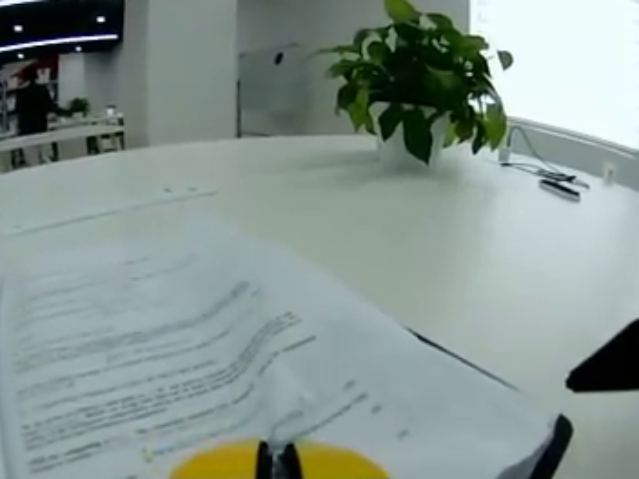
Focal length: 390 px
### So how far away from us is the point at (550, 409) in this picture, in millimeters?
~145mm

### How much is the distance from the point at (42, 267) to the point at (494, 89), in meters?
~0.783m

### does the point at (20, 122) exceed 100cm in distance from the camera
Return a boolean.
true

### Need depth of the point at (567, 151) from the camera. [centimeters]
~177.9cm

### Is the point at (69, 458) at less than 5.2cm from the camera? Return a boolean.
false

